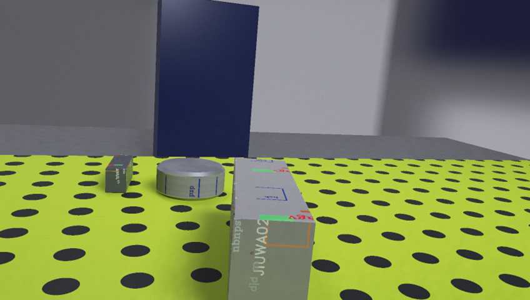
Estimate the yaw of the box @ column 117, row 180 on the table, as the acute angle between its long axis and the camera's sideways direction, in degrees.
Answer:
about 79 degrees
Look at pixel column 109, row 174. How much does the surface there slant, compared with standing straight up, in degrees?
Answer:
about 0 degrees
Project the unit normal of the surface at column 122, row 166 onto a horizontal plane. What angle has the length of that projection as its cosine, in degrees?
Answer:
about 88 degrees
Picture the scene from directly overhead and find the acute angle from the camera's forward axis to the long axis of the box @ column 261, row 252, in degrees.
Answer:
about 5 degrees
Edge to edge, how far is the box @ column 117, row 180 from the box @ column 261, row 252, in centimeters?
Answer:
about 15.3cm
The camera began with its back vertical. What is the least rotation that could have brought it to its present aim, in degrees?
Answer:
about 11 degrees
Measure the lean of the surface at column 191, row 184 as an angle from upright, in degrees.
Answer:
about 0 degrees
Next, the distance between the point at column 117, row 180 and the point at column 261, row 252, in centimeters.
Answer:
about 30.1cm
